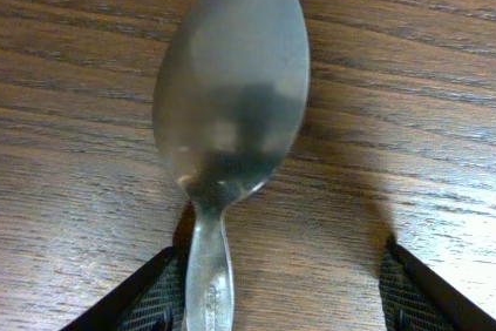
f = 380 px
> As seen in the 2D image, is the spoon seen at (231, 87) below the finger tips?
No.
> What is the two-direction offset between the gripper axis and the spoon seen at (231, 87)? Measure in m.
0.010 metres to the left, 0.047 metres up.
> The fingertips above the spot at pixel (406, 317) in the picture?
Yes.
